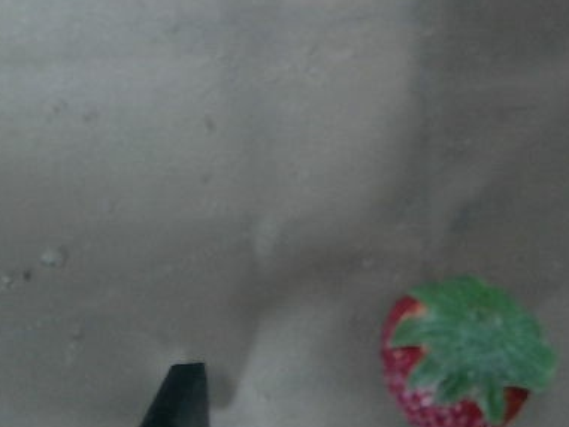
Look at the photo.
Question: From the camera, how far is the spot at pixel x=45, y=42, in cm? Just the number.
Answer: 12.3

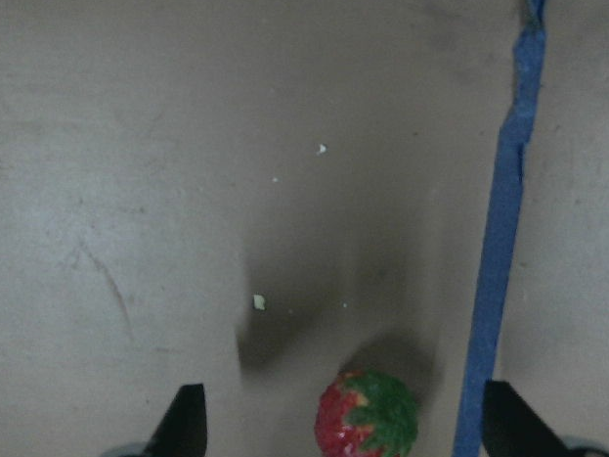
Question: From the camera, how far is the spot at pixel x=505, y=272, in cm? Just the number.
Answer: 14.9

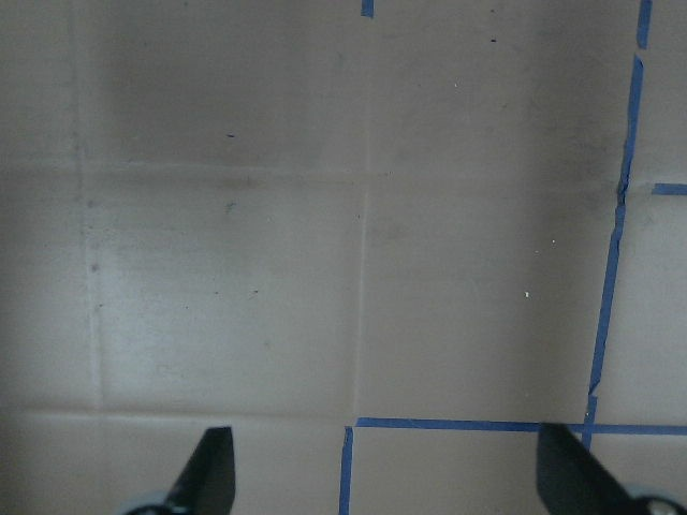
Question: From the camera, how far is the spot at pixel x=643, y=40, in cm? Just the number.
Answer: 42.6

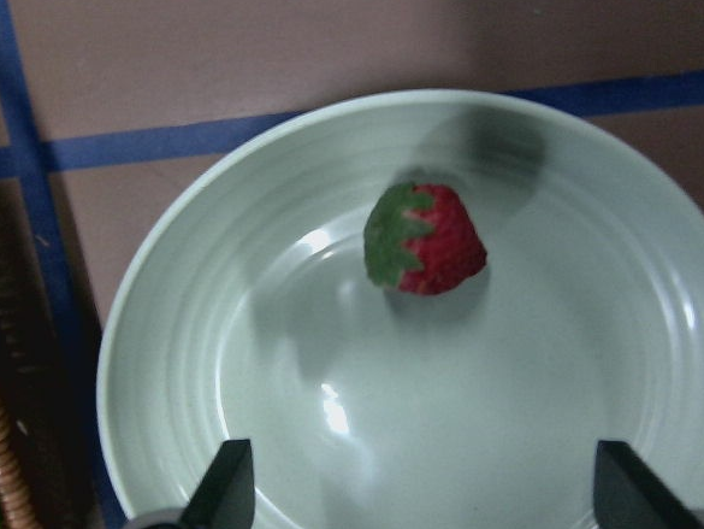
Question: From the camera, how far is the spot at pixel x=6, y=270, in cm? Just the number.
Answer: 18.7

